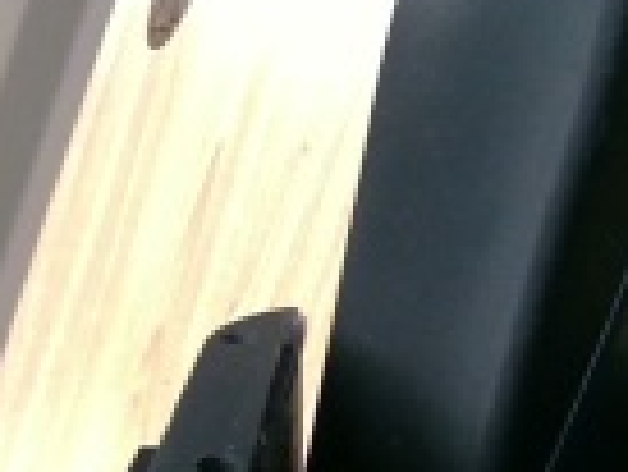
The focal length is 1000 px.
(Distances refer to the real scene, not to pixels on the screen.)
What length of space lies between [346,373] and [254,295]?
23.5 centimetres

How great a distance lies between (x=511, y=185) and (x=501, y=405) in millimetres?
16

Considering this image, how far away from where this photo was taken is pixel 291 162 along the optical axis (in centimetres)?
32.1

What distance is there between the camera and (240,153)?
0.354 meters

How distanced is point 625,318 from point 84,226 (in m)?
0.425

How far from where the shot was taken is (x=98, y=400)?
0.402m

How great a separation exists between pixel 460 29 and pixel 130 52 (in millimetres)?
432

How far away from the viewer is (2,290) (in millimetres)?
1523

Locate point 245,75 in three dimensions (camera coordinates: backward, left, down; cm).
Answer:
(-37.1, 2.4, -5.7)

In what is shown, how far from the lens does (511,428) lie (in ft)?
0.223

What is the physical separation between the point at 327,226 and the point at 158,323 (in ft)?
0.361

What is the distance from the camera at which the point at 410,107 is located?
0.082 metres

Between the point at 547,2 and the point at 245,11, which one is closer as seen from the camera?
the point at 547,2

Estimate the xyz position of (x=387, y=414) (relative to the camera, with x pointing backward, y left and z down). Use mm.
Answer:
(-77, -6, 14)

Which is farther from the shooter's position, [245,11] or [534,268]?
[245,11]

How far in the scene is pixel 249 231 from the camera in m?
0.331

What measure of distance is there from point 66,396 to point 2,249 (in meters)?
1.146

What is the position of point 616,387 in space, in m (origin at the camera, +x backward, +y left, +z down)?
(-0.071, -0.022, 0.011)

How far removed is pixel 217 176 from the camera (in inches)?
14.34

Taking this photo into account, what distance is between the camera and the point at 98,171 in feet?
1.581
